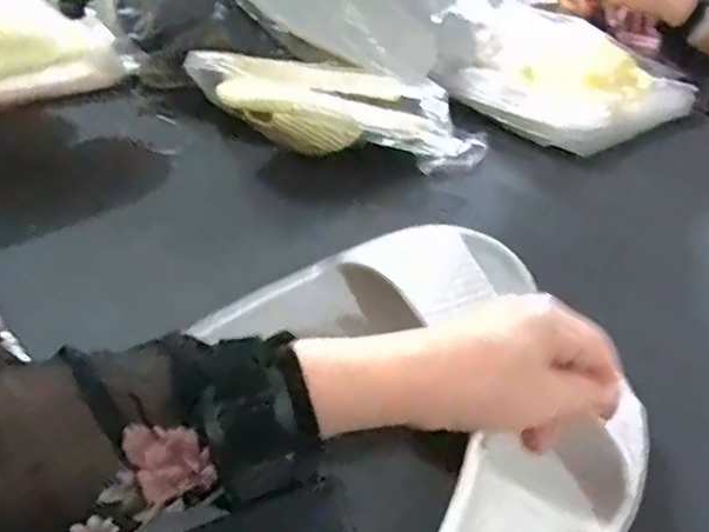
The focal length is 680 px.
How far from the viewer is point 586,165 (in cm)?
83.9

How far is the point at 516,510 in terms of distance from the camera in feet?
1.265

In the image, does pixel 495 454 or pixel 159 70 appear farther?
pixel 159 70

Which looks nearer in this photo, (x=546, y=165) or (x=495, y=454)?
(x=495, y=454)

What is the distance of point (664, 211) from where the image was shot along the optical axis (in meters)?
0.773

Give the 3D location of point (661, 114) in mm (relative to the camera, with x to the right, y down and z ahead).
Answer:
(439, -216, 950)

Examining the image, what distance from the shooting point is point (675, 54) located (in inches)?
45.72

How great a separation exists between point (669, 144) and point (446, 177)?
0.343 metres

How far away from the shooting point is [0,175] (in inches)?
34.59

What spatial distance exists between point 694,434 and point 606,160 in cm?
37.9

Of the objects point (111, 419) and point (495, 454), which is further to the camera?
point (495, 454)

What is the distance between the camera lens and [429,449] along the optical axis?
15.93 inches

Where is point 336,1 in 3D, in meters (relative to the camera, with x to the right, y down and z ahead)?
(-0.022, -0.333, 0.861)

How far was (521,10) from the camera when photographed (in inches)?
39.94

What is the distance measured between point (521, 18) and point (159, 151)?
55.9 centimetres

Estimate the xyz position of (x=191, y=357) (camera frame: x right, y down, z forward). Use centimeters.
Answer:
(-6.6, 3.7, 28.1)

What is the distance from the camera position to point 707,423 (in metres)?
0.603

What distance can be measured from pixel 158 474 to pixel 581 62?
0.894 m

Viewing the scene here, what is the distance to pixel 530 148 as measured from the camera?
84.8 centimetres

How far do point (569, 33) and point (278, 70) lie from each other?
0.483m

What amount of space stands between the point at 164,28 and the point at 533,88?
47.7 centimetres

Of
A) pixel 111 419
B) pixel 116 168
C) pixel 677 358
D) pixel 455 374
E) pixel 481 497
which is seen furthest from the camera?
pixel 116 168

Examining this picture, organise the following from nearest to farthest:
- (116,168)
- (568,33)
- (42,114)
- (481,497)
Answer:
(481,497)
(116,168)
(42,114)
(568,33)
